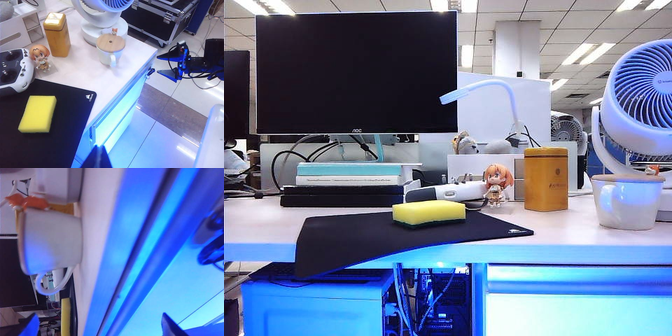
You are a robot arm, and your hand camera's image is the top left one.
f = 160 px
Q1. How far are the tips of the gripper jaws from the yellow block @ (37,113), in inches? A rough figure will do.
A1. roughly 15 inches

